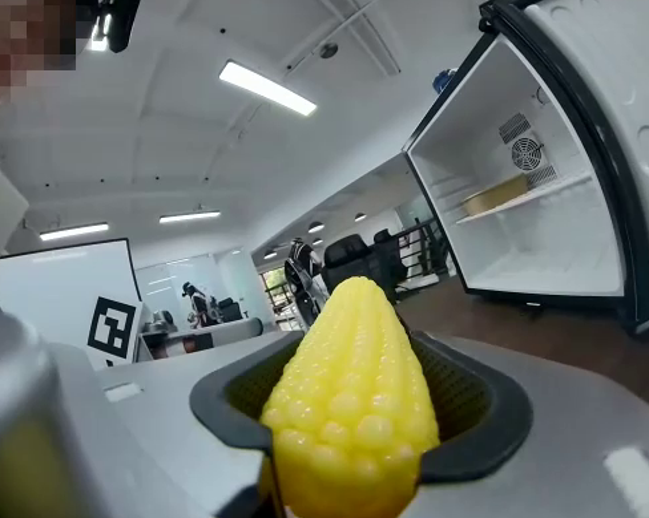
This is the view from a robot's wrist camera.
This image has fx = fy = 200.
Depth of the spot at pixel (291,173) from the viewer?
=> ~3.85 metres.
Depth of the spot at pixel (342,125) from the viewer?
=> ~3.00 metres.
Depth of the spot at pixel (448,243) from the viewer?
=> ~0.48 metres.
Depth of the spot at pixel (209,164) from the viewer?
=> ~2.97 metres.
